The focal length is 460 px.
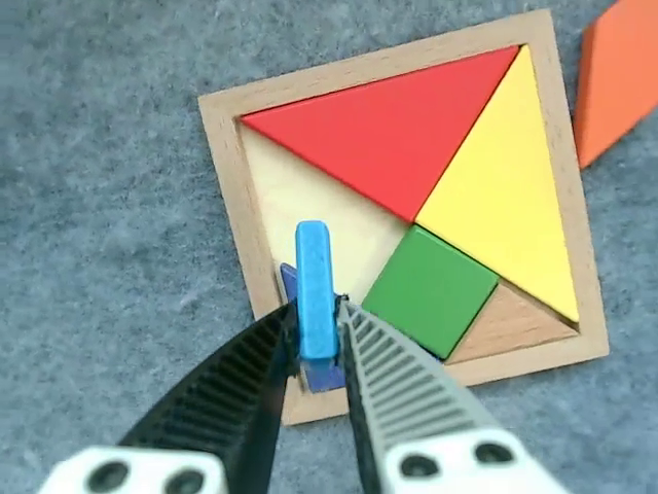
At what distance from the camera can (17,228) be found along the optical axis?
6.77 inches

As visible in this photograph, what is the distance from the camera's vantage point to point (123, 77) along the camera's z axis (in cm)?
16.6

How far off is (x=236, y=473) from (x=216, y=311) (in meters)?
0.102

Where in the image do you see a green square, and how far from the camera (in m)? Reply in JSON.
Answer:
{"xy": [431, 291], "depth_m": 0.162}

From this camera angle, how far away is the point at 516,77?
0.507 ft

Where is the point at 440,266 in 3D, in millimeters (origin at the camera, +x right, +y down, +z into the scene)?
(39, 7, 161)

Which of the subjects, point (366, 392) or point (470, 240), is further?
point (470, 240)

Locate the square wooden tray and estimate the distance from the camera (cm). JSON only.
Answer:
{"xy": [224, 175], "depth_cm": 16.1}

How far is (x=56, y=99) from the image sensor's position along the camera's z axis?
167mm

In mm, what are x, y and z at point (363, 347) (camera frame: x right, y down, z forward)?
(8, 24, 111)

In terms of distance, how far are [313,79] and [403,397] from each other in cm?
10.9

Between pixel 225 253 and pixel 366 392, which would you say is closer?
pixel 366 392

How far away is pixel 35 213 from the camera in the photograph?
0.562 ft

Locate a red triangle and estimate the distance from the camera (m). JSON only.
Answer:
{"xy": [396, 128], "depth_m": 0.157}

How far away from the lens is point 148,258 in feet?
0.563

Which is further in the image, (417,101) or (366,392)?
(417,101)

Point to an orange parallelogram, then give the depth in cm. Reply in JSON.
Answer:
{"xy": [617, 77], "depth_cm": 15.4}

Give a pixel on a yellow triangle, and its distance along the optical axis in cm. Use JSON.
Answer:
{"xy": [504, 185], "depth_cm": 15.8}

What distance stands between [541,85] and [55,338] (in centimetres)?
19.6

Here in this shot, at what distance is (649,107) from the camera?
0.155 m

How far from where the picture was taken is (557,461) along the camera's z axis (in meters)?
0.177

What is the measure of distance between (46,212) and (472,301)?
15.7 cm
